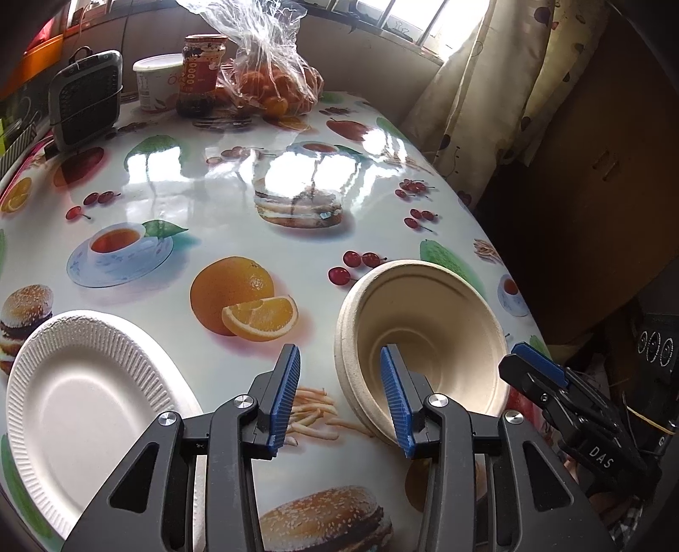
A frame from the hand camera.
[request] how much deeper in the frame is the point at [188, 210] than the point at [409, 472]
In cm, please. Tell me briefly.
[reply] 5.3 centimeters.
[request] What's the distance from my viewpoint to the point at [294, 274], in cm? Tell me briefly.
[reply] That's 21.0 centimeters.
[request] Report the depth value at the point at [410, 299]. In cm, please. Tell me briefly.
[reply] The depth is 17.8 centimeters.
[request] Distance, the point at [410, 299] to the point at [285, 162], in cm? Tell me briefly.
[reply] ~22.6 centimeters
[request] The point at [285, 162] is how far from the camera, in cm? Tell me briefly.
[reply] 28.9 centimeters from the camera.
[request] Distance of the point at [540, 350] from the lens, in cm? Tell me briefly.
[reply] Roughly 27.5 centimeters from the viewpoint.
